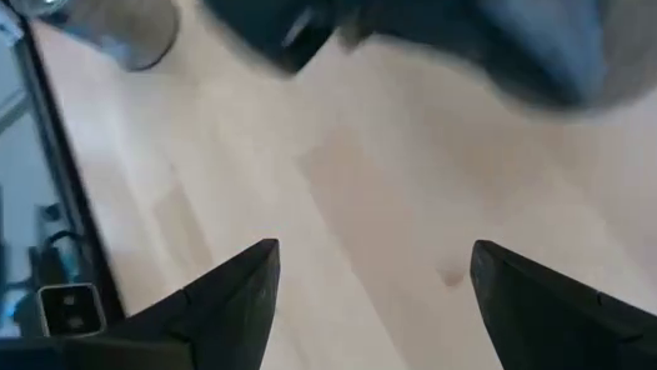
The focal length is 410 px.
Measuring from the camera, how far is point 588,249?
221 mm

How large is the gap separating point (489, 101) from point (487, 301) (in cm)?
19.2

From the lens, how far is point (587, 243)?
22.2cm

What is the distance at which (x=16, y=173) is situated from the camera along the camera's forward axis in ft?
1.350

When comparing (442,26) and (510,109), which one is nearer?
(442,26)

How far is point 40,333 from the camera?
281 millimetres

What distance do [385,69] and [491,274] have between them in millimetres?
219

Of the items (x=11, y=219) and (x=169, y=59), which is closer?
(x=169, y=59)

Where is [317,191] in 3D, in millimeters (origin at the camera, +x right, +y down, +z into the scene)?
(-7, 5, 288)

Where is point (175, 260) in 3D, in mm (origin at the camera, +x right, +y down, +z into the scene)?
(-120, 60, 322)

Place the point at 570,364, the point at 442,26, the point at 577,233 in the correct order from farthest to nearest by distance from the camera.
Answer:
the point at 577,233 → the point at 442,26 → the point at 570,364

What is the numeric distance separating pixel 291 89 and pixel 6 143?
0.328 metres

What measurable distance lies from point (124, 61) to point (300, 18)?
0.313 m

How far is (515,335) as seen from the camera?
0.272 feet

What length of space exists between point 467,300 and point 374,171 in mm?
101

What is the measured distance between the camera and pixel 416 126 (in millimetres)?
270

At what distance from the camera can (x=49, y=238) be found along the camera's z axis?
1.203 ft

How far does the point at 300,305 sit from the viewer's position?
0.911ft

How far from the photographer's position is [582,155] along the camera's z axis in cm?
23.1

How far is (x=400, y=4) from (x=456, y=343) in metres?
0.202

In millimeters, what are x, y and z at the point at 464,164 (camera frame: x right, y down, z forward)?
(86, -13, 254)

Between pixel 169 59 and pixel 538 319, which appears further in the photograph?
pixel 169 59

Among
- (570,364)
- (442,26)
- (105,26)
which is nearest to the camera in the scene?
(570,364)
